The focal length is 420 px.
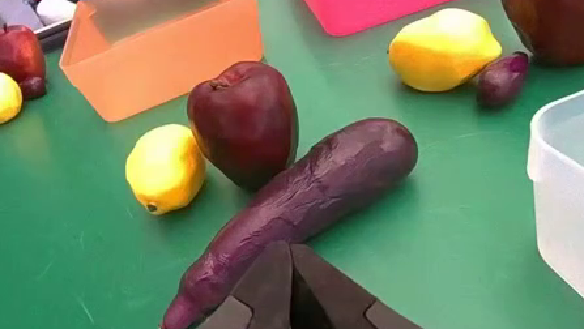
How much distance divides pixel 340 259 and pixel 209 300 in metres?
0.069

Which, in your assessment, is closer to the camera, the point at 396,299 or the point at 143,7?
the point at 396,299

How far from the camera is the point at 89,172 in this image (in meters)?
0.340

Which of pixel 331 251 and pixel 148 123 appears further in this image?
pixel 148 123

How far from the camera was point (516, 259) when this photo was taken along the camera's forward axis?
0.645ft

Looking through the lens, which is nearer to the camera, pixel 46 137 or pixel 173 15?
pixel 46 137

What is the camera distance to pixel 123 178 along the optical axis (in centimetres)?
32.0

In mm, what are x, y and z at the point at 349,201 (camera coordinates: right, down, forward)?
(29, 19, 220)

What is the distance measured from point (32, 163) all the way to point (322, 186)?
30.6cm

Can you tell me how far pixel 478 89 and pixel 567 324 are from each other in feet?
0.497

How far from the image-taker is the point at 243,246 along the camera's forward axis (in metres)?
0.205

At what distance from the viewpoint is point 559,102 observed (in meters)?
0.166

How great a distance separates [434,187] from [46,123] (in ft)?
1.313

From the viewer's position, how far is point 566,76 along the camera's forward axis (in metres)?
0.287

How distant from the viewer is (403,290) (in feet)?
0.647

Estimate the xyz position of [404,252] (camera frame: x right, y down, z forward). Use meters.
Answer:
(0.055, 0.044, 0.213)

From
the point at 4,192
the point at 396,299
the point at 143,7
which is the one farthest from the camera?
the point at 143,7

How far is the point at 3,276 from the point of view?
267 mm

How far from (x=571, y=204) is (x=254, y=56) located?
0.304 m

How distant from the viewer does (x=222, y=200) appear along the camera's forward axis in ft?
0.896

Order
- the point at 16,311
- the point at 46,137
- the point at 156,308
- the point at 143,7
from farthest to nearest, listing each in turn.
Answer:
the point at 143,7
the point at 46,137
the point at 16,311
the point at 156,308

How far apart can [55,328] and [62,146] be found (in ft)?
0.702

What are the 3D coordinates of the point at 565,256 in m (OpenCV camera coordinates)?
(0.108, 0.037, 0.177)
